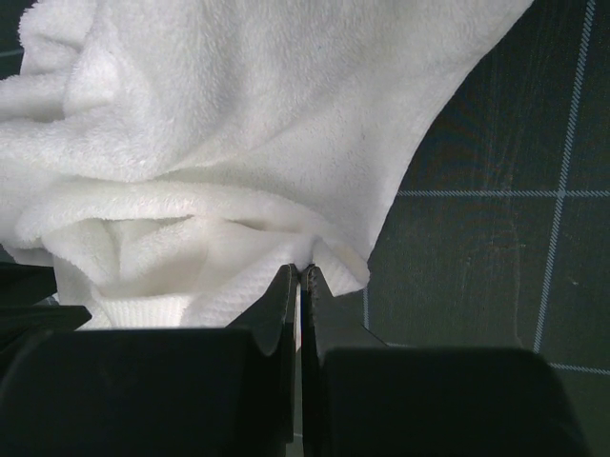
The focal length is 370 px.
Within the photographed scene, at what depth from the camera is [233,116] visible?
0.540 ft

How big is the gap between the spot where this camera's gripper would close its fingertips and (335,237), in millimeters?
62

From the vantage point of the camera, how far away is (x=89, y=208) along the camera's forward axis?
228mm

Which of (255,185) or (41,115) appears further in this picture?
(41,115)

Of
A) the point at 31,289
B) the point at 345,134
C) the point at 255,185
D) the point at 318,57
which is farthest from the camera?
the point at 31,289

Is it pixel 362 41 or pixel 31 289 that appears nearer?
pixel 362 41

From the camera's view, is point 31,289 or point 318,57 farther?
point 31,289

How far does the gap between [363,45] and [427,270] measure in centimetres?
13.6

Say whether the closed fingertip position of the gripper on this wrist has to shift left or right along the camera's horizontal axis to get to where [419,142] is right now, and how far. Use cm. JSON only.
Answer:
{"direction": "right", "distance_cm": 6.1}

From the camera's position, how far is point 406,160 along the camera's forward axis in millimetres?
197

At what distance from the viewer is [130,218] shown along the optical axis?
9.02 inches

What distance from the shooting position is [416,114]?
0.593 ft

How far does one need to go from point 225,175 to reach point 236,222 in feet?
0.090

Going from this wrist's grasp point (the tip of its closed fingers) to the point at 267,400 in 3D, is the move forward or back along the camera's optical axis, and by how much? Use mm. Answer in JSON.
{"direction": "back", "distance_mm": 95}

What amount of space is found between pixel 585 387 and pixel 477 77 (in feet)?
0.643

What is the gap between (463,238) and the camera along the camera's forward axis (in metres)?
0.216

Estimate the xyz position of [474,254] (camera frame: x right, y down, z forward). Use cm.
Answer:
(9.8, 1.6, 21.7)

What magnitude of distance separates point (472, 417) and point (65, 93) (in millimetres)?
240

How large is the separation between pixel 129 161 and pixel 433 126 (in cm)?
15.3

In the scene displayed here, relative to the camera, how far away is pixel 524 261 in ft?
0.686

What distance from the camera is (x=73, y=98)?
7.72 inches

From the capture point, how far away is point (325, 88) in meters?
0.173

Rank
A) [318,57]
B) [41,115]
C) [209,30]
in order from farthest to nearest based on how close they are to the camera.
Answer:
[41,115] → [318,57] → [209,30]

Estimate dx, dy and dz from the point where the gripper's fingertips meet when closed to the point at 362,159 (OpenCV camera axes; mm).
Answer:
(33, -54, 49)

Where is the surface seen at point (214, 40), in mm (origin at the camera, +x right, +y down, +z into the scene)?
(-34, -70, 139)

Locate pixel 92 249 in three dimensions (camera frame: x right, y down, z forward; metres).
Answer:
(-0.142, 0.015, 0.247)

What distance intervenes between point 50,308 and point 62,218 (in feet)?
0.272
